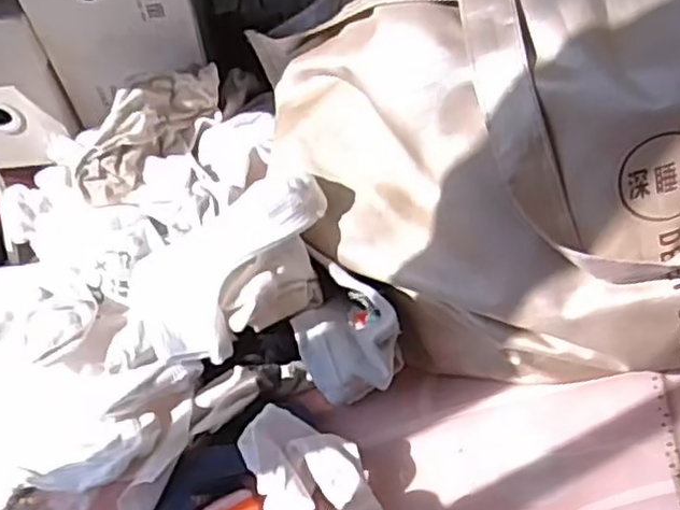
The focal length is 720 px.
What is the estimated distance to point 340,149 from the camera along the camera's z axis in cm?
46.4

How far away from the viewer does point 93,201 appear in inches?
20.28

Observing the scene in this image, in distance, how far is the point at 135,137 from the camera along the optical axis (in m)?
0.52

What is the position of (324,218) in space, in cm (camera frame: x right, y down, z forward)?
(-0.6, -2.0, 46.0)

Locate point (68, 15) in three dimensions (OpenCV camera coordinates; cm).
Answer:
(-17.7, -15.6, 54.3)

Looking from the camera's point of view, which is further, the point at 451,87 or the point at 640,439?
the point at 640,439

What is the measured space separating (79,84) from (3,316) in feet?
0.66

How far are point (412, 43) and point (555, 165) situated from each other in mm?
102

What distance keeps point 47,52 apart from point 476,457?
411 millimetres

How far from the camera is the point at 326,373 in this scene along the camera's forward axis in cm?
44.5

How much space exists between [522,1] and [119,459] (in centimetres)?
33.1

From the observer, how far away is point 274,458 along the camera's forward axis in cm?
40.3

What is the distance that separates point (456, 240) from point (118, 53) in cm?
30.2

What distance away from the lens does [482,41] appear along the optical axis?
15.25 inches

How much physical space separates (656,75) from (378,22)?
6.05 inches

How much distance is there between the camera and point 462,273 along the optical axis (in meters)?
0.41

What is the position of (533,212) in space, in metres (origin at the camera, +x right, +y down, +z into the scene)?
(0.108, -0.022, 0.388)

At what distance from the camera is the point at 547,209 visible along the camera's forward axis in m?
0.39

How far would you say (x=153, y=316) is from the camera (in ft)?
1.47

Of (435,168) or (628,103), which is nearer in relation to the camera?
(628,103)
